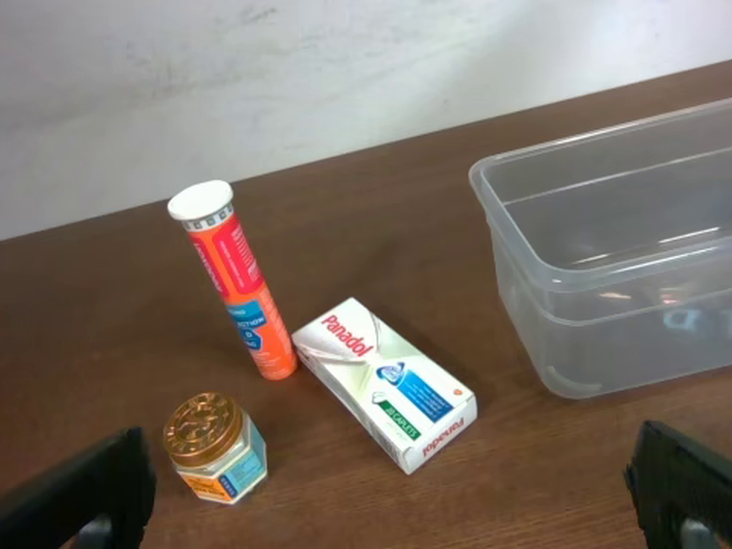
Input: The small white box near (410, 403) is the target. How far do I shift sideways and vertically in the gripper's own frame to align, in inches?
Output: 0.3 inches right, 4.2 inches down.
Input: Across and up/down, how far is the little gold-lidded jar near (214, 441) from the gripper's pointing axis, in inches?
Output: 3.5 inches left, 4.2 inches down.
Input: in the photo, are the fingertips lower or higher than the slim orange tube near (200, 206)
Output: Lower.
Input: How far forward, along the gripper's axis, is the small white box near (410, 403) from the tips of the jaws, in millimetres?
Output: 139 millimetres.
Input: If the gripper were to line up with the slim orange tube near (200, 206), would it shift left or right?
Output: Left.
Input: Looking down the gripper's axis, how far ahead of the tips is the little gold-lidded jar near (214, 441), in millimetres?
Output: 111 millimetres.
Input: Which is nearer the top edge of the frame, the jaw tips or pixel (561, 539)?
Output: The jaw tips.
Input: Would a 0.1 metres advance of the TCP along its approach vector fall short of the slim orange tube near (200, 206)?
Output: Yes.
